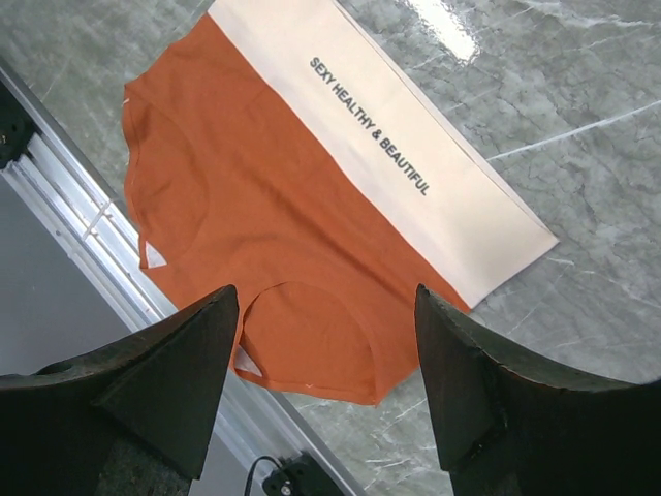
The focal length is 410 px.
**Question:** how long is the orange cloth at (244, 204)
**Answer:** At full length, the orange cloth at (244, 204) measures close to 33.0 cm.

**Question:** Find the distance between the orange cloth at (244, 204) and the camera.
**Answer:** In this image, the depth of the orange cloth at (244, 204) is roughly 33.5 cm.

